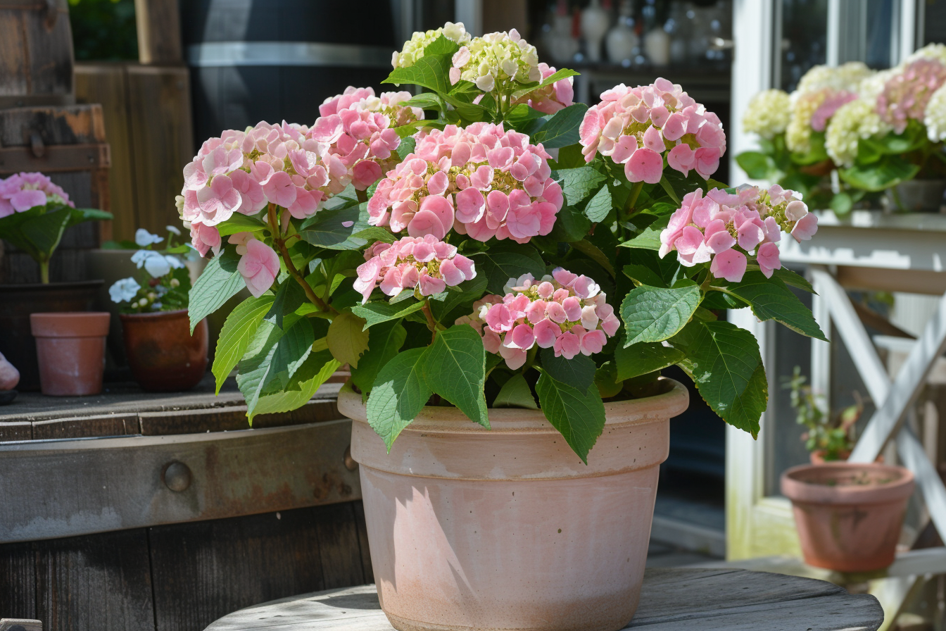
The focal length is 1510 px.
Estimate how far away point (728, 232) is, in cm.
124.0
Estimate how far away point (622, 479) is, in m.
1.32
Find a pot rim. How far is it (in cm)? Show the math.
Position in the image: (528, 416)
Edges: (343, 413), (687, 405)
Span in the image = sqrt((687 - 343)**2 + (413 - 405)**2) = 344 px
Real span ~ 29.8 cm
Depth = focal length * real span / span in the image = 1510 * 29.8 / 344 = 130.8 cm
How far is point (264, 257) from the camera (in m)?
1.27
